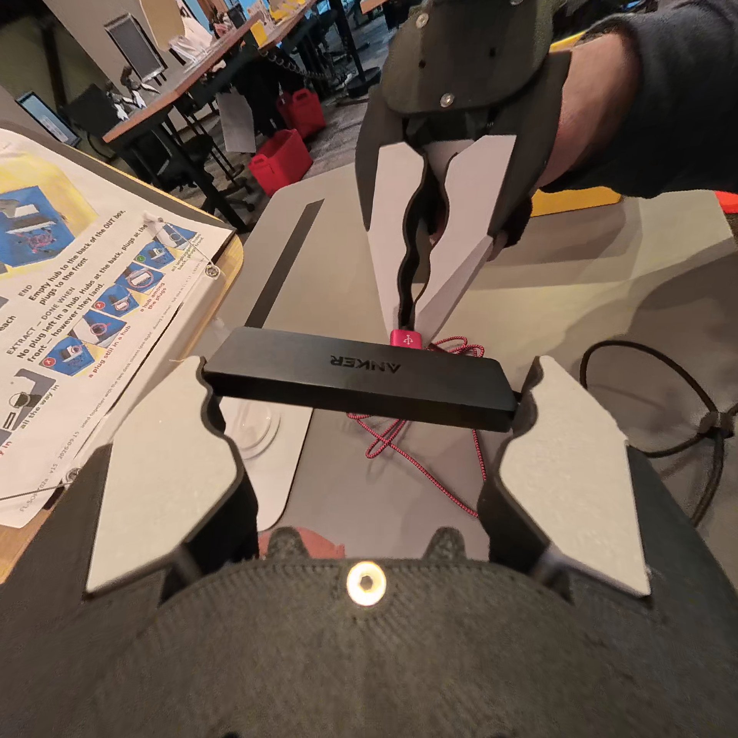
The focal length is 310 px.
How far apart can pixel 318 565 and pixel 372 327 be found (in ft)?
1.242

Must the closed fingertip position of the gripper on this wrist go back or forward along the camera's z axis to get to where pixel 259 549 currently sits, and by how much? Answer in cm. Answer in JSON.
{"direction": "forward", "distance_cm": 17.5}

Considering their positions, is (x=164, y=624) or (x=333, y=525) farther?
(x=333, y=525)

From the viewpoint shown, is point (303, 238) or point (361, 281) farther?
point (303, 238)

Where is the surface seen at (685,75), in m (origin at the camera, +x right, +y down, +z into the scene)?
(0.169, -0.156, 0.165)

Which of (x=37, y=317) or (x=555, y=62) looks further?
(x=37, y=317)

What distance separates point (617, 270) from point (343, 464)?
351 millimetres

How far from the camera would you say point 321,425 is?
14.62 inches

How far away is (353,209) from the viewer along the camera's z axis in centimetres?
59.7

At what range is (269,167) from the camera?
2.384 meters

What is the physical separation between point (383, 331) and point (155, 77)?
3.499 meters

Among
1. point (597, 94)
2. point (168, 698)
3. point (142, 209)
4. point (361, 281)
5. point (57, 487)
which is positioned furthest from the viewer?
point (361, 281)

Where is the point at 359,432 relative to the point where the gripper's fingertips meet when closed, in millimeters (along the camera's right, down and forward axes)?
(-11, 81, 202)

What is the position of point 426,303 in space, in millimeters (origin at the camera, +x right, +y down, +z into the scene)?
(27, -30, 142)

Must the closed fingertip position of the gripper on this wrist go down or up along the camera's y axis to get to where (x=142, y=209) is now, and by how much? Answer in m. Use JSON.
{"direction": "up", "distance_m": 0.146}

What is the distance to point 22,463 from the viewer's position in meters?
0.206

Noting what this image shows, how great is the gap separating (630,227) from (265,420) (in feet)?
1.566

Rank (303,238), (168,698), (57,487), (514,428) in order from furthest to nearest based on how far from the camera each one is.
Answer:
(303,238), (57,487), (514,428), (168,698)

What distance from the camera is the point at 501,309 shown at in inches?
13.86

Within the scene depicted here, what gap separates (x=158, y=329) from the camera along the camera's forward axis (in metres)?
0.259

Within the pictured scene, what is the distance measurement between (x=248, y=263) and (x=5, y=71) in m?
7.426

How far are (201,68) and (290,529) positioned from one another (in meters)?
2.619

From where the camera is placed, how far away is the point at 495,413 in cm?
10.4

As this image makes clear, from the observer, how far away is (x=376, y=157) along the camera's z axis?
0.500 feet

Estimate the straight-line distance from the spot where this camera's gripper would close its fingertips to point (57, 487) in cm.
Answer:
23.1

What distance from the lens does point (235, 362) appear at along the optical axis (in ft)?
0.353

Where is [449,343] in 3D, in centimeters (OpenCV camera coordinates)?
(9.3, -2.9, 35.7)
